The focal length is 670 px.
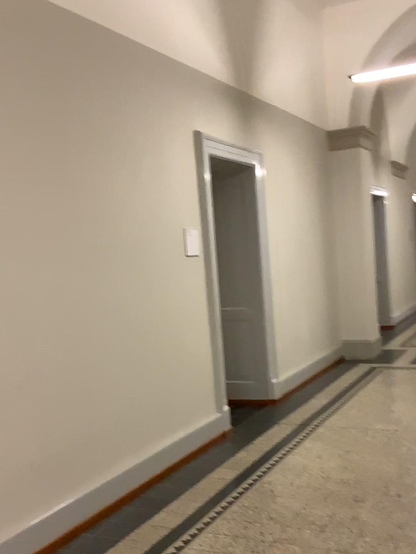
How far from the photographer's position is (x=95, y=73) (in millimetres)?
4323

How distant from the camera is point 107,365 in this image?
425 cm

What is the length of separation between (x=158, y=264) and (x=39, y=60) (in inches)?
64.3

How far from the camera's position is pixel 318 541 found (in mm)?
3323

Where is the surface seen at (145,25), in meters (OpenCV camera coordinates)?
(-0.45, -1.82, 4.94)

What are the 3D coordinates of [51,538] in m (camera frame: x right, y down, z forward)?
(-0.84, 1.41, 3.55)

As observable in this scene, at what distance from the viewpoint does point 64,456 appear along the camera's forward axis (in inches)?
150

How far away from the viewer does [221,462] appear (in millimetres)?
4737

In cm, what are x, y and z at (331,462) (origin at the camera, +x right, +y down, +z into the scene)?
(85, 127, 450)

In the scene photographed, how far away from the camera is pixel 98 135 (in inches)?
170

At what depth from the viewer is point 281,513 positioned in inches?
146

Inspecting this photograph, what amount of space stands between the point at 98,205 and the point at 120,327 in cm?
81

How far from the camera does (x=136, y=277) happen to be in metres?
4.60

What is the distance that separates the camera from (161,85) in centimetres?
508
